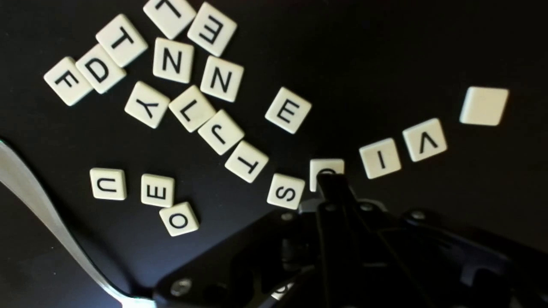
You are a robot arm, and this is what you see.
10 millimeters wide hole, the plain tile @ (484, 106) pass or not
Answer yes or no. no
